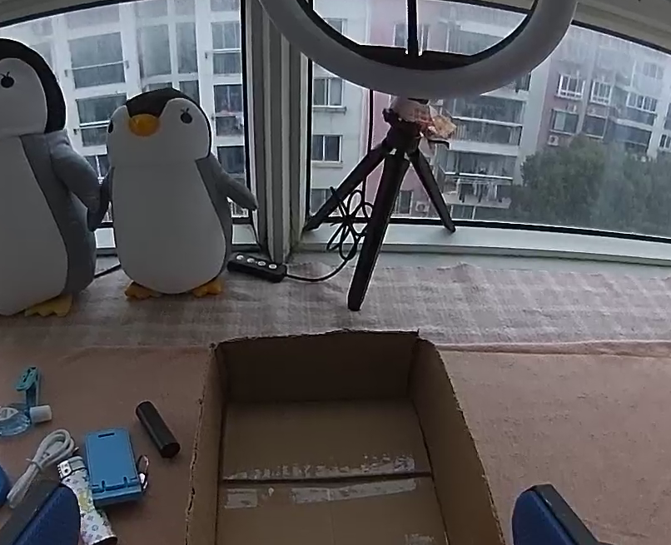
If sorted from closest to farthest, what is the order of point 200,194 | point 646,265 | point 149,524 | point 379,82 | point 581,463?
1. point 149,524
2. point 581,463
3. point 379,82
4. point 200,194
5. point 646,265

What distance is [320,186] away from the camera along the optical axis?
0.62 metres

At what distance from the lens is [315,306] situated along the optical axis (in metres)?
0.53

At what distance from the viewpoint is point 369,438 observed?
379 mm

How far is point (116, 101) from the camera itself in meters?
0.54

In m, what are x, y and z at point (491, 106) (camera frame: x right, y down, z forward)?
(0.192, -0.206, 0.592)

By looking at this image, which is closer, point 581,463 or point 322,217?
point 581,463

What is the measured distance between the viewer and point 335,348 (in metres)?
0.39

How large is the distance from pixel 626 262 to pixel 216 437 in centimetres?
61.2

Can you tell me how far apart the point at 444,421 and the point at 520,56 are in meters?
0.29

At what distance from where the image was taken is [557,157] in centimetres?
62.9

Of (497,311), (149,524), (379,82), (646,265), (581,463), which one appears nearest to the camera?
(149,524)

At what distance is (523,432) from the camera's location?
39.6cm

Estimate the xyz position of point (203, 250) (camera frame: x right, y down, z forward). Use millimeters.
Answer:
(-131, -23, 506)

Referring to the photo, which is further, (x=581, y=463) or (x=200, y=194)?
(x=200, y=194)

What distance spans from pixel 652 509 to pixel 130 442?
1.373 ft

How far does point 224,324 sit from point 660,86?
642 mm

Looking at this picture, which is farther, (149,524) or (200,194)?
(200,194)

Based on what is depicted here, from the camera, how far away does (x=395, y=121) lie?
0.48 m

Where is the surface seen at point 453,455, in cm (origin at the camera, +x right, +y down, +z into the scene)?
(8.1, 12.1, 32.6)

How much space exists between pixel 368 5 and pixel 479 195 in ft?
0.92

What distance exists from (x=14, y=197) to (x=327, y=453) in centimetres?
38.4

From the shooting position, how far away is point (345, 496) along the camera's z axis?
1.098ft
